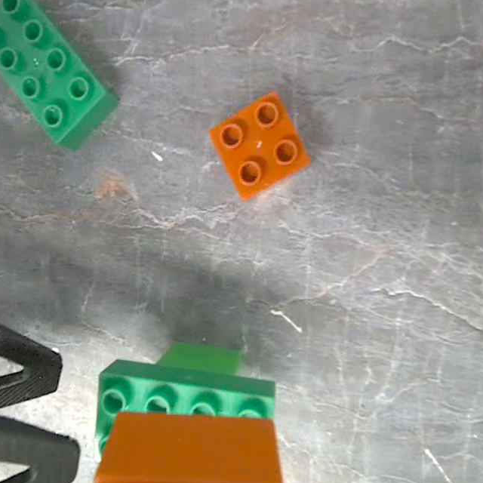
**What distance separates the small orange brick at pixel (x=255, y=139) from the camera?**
20.7 centimetres.

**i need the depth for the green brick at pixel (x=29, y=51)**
22.7 centimetres.

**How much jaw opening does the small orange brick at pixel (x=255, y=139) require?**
3.1 centimetres.

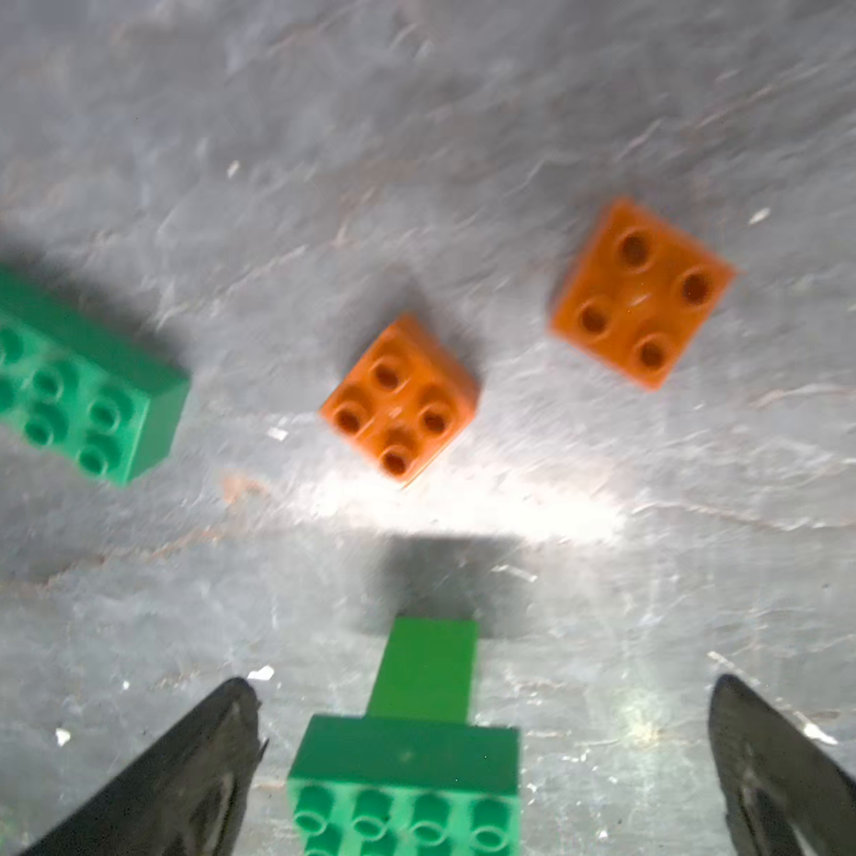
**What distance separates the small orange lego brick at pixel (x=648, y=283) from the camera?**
11.1 centimetres.

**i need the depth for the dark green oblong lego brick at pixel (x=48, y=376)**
13.2 centimetres.

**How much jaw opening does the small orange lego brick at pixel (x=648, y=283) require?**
3.2 centimetres.

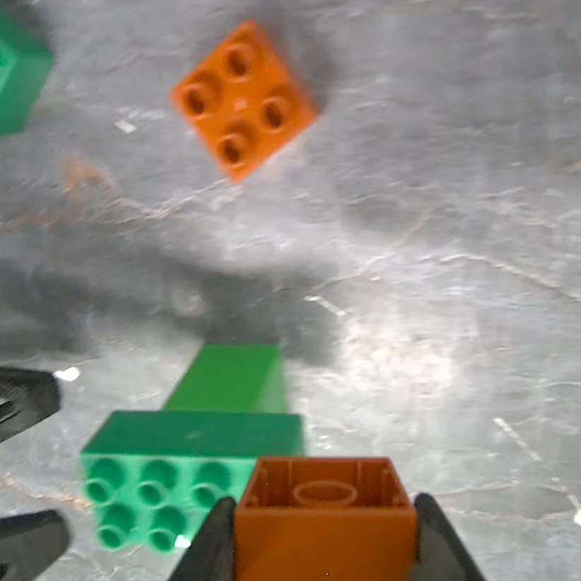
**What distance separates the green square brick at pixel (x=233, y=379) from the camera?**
16.5 centimetres.

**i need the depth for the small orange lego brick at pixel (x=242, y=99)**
13.7 centimetres.

